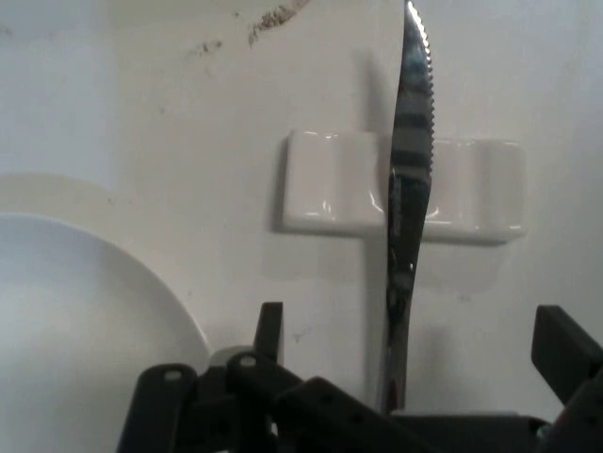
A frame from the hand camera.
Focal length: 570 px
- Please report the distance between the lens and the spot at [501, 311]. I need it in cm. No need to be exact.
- Approximately 26 centimeters.
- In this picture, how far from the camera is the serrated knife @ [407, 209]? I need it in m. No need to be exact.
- 0.25 meters from the camera.
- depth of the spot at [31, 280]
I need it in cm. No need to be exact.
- Approximately 24 centimeters.
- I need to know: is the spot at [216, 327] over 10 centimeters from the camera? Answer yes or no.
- Yes.
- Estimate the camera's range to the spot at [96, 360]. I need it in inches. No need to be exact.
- 9 inches.
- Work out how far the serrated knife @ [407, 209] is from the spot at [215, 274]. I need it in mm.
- ~89 millimeters
